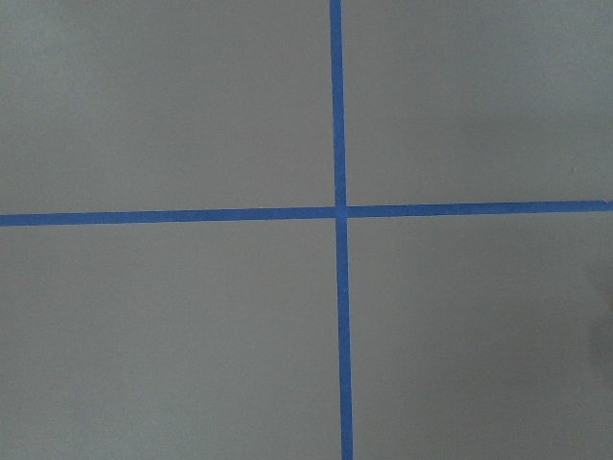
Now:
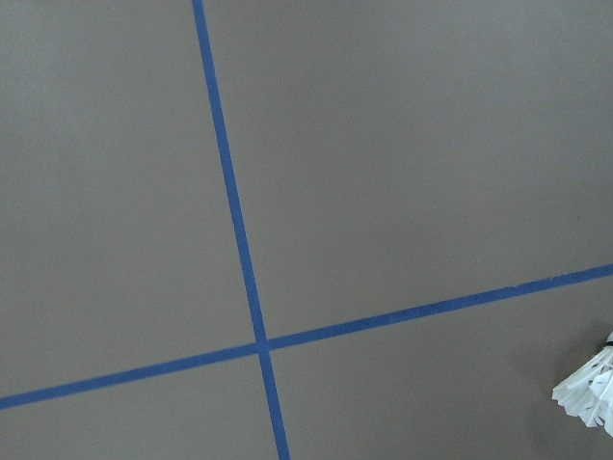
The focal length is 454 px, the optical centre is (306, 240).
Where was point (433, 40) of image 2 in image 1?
out of view
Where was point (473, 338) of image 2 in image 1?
[553, 244]
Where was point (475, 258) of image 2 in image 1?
[572, 165]
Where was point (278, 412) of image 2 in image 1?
[344, 279]
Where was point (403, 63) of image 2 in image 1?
out of view
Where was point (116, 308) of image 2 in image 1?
[199, 146]
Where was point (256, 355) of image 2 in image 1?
[333, 219]
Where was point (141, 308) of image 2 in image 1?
[224, 151]
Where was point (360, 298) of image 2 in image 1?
[449, 182]
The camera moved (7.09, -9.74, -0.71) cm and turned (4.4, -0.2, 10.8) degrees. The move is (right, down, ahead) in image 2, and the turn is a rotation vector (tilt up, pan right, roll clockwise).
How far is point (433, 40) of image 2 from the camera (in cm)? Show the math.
Same point in image 1: out of view, so can't triangulate
Estimated depth ≈ 43.7 cm
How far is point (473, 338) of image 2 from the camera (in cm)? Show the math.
Same point in image 1: (553, 244)
Lens distortion: small
With the camera's turn undone = (553, 244) rotated by (-4.4, 0.2, -10.8) degrees = (555, 232)
Shift in y = 232 − 338 = -106 px
Pixels from centre = 232 − 240 = -8 px
Depth = (focal length × move down − pixels from centre × move ahead) ÷ shift = (454 × (-9.74) − (-8) × (-0.71)) ÷ (-106) = (-4421.96 − 5.68) ÷ (-106) = -4427.64 ÷ (-106) = 41.8 cm
